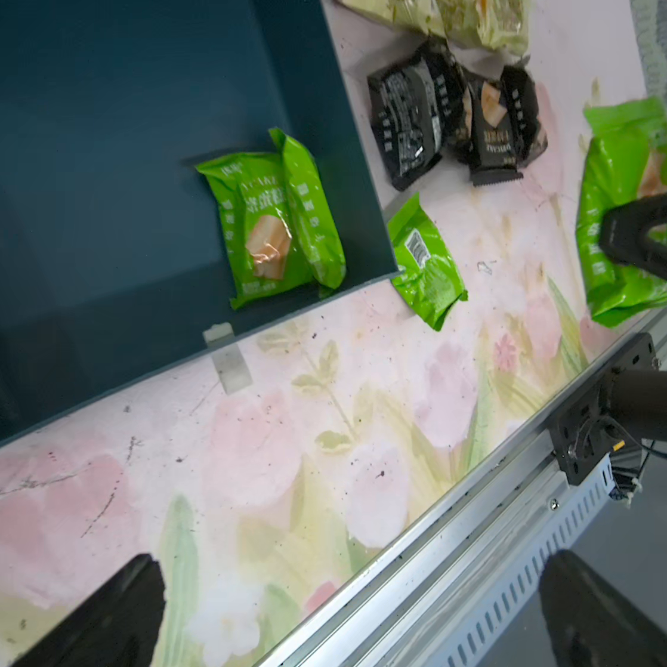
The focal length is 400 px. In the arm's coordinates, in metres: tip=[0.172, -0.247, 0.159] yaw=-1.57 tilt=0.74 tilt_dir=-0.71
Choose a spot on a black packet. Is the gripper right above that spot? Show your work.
Black packet: at (415, 90)
Where the gripper would land: (218, 465)
Gap right in the image: about 0.108 m
Gap up in the image: about 0.212 m
Image right, in the arm's axes = (cos(yaw), sin(yaw)) = (cos(-1.57), sin(-1.57)) = (0.001, -1.000)
Image up, in the arm's axes = (-sin(yaw), cos(yaw)) = (1.000, 0.001)
Move = gap right * image right + gap up * image up = 0.108 * (0.001, -1.000) + 0.212 * (1.000, 0.001) = (0.212, -0.108) m
New position = tip + move = (0.172, -0.247) + (0.212, -0.108) = (0.384, -0.355) m
Length of the move = sqrt(0.212^2 + (-0.108)^2) = 0.238 m
Lined up (within 0.02 m)? 0.238 >= 0.02, so no
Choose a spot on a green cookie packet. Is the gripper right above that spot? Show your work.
Green cookie packet: at (431, 287)
Where the gripper would land: (218, 465)
Gap right in the image: about 0.134 m
Gap up in the image: about 0.101 m
Image right, in the arm's axes = (cos(yaw), sin(yaw)) = (cos(-1.57), sin(-1.57)) = (0.001, -1.000)
Image up, in the arm's axes = (-sin(yaw), cos(yaw)) = (1.000, 0.001)
Move = gap right * image right + gap up * image up = 0.134 * (0.001, -1.000) + 0.101 * (1.000, 0.001) = (0.101, -0.134) m
New position = tip + move = (0.172, -0.247) + (0.101, -0.134) = (0.273, -0.381) m
Length of the move = sqrt(0.101^2 + (-0.134)^2) = 0.168 m
Lined up (within 0.02 m)? 0.168 >= 0.02, so no
